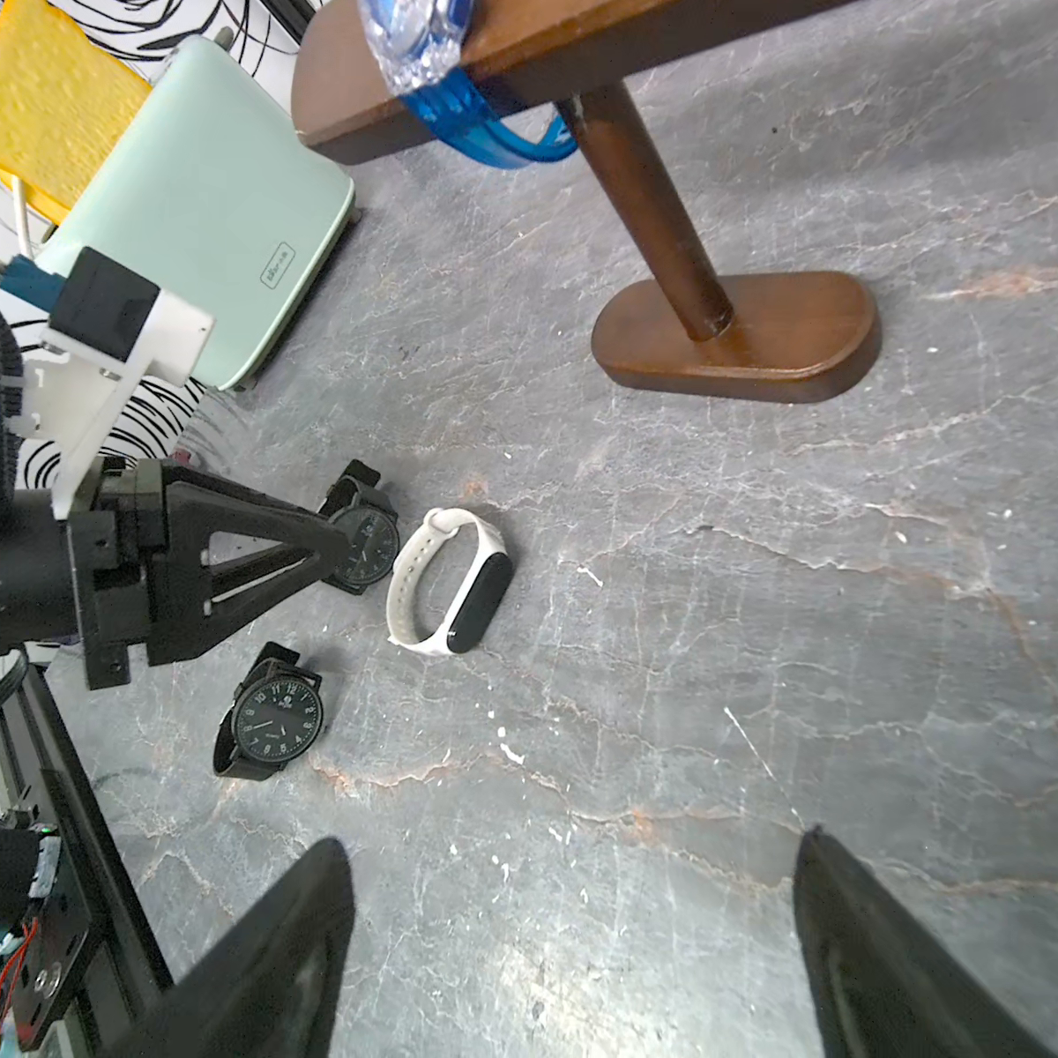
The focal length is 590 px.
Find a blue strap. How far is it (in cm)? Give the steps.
Pixel: (449, 104)
Edges: (417, 90), (562, 159)
Span in the image = √((562 - 417)² + (159 - 90)²) = 161 px
Physical span ≈ 4.6 cm
Distance from the camera = focal length · physical span / span in the image = 590 · 4.6 / 161 = 16.9 cm
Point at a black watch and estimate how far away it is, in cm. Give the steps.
Pixel: (272, 721)
Edges: (233, 703), (315, 739)
Span in the image = √((315 - 233)² + (739 - 703)²) = 90 px
Physical span ≈ 4.1 cm
Distance from the camera = focal length · physical span / span in the image = 590 · 4.1 / 90 = 26.9 cm
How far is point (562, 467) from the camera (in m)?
0.28
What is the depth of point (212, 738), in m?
0.36
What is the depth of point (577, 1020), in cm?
18.4
